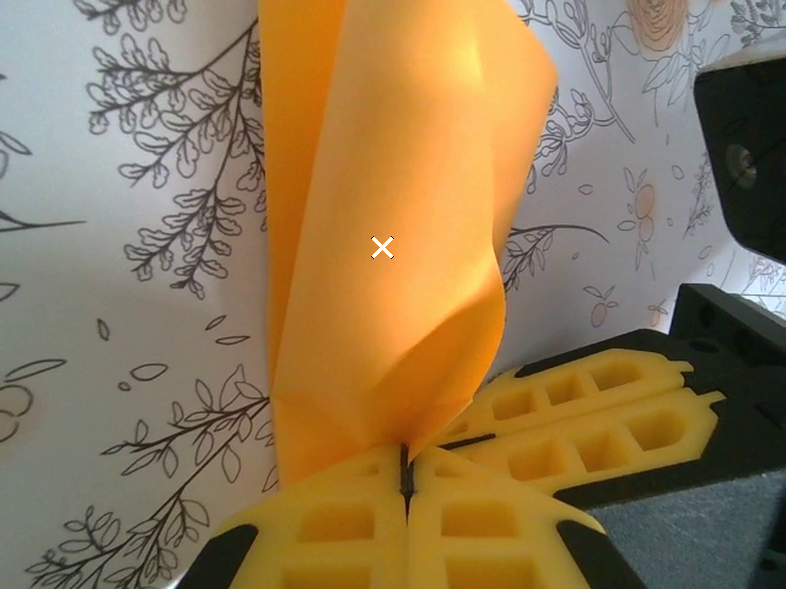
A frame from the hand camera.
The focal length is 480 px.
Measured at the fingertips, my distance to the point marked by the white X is 0.047 m.
